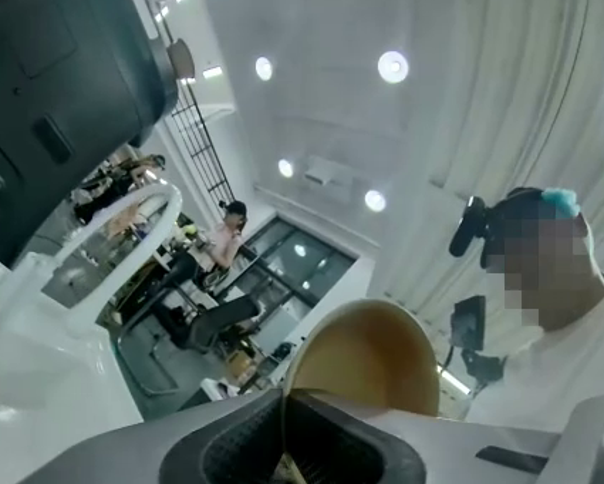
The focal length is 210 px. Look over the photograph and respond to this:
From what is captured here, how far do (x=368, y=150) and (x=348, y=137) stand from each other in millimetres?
421

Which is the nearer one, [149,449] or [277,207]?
[149,449]

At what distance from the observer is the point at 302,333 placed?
3.937 metres

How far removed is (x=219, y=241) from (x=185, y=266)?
355mm

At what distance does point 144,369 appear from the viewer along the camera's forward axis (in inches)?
46.57

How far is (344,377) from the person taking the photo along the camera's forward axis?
12.5cm

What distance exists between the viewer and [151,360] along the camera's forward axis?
1.354 meters

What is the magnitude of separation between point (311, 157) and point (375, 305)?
4817mm

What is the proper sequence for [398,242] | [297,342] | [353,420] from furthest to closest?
1. [297,342]
2. [398,242]
3. [353,420]

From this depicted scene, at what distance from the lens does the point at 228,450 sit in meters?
0.050

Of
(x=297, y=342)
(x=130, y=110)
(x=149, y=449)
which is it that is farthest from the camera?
(x=297, y=342)

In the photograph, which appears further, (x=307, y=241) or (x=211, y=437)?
(x=307, y=241)

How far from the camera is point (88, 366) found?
0.259m

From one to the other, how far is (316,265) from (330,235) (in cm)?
81.8

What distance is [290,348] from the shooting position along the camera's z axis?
11.352 ft

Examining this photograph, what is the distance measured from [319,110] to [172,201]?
4.243 m

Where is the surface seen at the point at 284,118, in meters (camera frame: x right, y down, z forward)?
(-0.309, -2.547, 4.301)

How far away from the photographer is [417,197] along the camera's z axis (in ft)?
5.785

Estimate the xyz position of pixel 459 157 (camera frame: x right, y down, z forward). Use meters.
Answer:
(1.105, -0.629, 1.364)

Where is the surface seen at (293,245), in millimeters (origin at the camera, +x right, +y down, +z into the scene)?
(-222, 89, 5756)

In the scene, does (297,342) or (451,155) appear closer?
(451,155)

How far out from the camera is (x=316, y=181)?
4.889 metres
